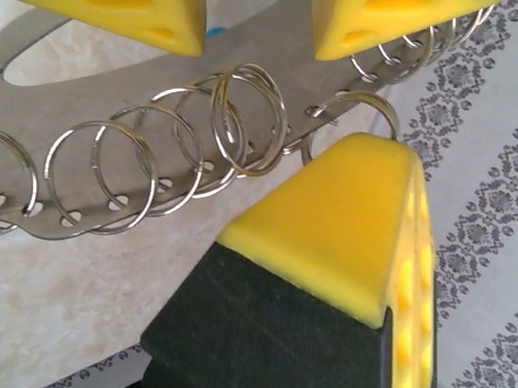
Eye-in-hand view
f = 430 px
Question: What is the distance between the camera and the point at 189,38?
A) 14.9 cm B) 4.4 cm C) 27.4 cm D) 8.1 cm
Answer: D

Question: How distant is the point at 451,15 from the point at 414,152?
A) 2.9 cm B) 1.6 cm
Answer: A

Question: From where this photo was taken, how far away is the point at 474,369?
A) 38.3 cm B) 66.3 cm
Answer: B

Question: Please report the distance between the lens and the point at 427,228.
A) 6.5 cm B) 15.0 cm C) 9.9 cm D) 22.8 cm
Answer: C

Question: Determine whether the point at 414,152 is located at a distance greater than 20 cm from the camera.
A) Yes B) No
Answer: B

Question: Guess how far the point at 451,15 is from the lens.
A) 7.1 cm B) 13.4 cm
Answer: A

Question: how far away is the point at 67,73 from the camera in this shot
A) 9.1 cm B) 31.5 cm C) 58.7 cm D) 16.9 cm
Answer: B

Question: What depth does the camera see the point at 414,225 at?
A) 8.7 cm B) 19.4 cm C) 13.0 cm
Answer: A

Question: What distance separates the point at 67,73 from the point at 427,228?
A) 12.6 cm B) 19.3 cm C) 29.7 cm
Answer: C

